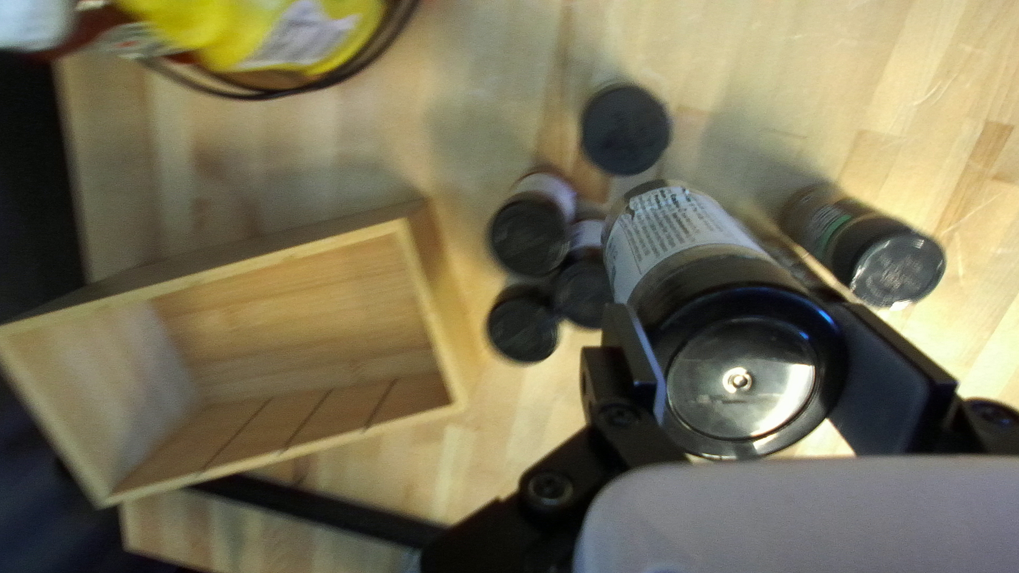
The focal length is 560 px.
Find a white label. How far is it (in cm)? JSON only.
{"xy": [677, 222], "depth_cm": 20.2}
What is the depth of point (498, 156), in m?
0.39
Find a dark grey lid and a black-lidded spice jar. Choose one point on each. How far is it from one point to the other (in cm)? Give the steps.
Dark grey lid: pixel (521, 319), depth ≈ 31.6 cm
Black-lidded spice jar: pixel (879, 255), depth ≈ 26.9 cm
Gap across the image ≈ 17.4 cm
Depth gap = 31.6 − 26.9 = 4.7 cm
Total distance = √(gap across the image² + depth gap²) = √(17.4² + 4.7²) = 18.0 cm
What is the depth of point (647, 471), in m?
0.08
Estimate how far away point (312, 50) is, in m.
0.31
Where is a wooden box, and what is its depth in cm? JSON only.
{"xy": [249, 353], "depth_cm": 47.7}
